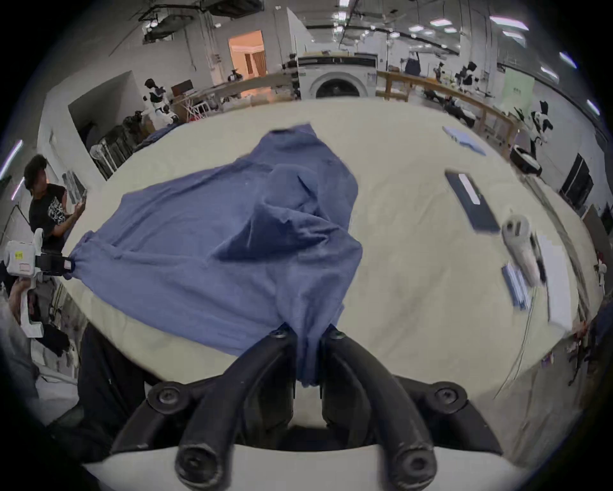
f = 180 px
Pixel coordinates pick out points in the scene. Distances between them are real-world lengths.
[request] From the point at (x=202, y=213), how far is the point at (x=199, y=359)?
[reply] 212 mm.
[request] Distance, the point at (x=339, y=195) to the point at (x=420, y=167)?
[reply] 216 mm.
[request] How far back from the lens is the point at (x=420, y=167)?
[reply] 313 mm.
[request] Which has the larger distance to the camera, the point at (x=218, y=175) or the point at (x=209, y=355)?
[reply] The point at (x=218, y=175).
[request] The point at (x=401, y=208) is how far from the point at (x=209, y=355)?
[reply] 331 mm.
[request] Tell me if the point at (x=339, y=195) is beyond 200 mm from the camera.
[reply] Yes.
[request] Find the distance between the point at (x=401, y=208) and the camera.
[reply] 253 mm.
